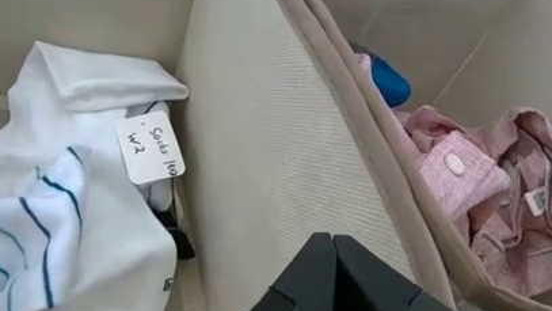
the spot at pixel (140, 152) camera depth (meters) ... 0.294
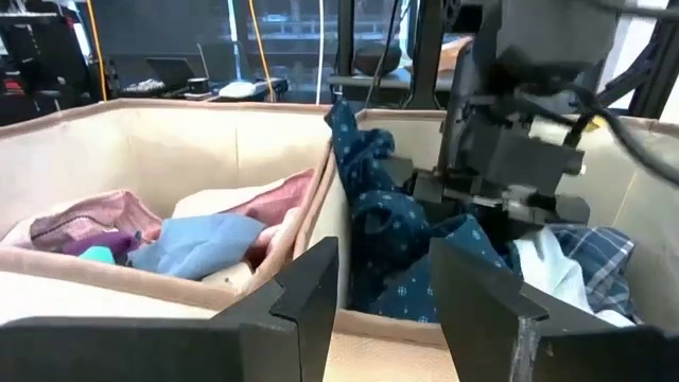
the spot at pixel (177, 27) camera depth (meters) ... 2.909
